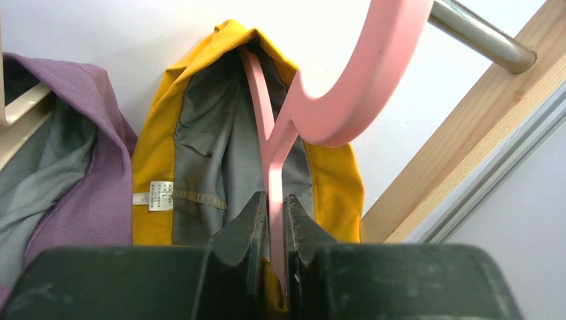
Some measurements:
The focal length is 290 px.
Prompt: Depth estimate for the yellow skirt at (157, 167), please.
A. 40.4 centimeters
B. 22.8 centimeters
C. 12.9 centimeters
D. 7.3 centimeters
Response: B

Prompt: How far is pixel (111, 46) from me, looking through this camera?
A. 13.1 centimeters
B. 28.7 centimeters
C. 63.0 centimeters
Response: B

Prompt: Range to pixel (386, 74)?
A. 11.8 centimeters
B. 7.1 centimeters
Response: B

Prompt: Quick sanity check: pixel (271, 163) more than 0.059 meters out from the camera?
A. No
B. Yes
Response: B

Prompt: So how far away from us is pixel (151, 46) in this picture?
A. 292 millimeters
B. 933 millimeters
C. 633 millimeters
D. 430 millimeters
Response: A

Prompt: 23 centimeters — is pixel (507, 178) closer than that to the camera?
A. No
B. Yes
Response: A

